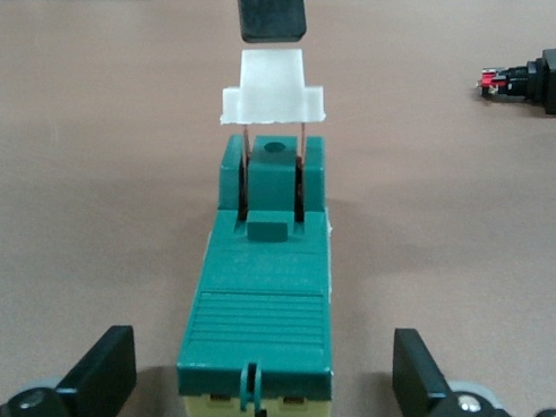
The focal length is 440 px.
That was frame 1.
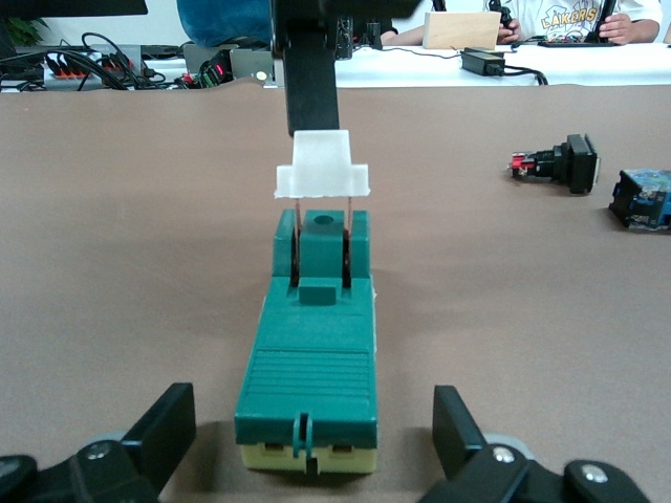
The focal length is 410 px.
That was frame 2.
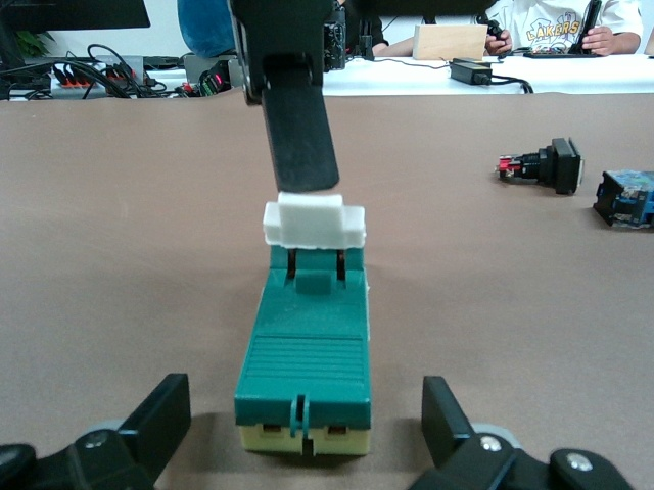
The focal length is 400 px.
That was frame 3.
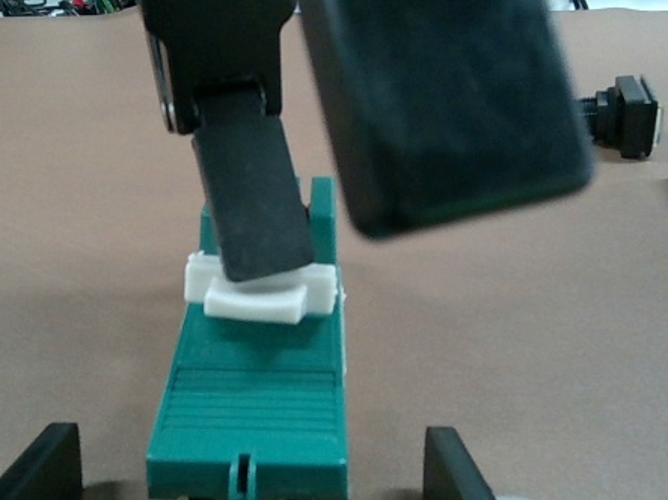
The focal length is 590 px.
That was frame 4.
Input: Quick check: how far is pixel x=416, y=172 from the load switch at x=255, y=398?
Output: 3 inches
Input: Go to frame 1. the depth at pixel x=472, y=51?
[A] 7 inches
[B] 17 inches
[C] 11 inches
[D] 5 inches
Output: [B] 17 inches
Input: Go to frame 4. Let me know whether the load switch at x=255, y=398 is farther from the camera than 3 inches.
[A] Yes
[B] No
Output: [A] Yes
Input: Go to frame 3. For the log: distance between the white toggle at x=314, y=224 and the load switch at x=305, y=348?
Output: 2 inches
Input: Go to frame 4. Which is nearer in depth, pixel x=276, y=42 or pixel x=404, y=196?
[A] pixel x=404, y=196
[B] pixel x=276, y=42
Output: [A] pixel x=404, y=196
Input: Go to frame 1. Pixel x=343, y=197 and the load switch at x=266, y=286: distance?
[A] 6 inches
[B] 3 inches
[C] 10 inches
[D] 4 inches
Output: [D] 4 inches
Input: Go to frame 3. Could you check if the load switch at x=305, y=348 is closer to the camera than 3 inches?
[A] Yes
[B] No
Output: [B] No
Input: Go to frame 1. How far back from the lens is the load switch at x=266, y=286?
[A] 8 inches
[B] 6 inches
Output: [B] 6 inches
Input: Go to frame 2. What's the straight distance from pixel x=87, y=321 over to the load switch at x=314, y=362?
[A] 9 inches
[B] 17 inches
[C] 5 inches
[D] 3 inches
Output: [C] 5 inches
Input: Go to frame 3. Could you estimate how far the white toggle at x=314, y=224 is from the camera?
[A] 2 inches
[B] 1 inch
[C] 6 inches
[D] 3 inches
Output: [C] 6 inches
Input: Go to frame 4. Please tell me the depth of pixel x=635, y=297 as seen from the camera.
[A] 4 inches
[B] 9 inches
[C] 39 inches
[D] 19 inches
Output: [B] 9 inches
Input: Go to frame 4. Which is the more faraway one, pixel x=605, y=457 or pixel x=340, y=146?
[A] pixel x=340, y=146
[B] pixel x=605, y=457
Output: [B] pixel x=605, y=457
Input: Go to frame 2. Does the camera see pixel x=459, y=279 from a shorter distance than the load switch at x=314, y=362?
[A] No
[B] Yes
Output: [A] No
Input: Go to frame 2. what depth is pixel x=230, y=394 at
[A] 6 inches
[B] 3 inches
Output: [A] 6 inches
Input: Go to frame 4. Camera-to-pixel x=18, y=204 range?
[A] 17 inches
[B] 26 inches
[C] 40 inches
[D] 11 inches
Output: [D] 11 inches
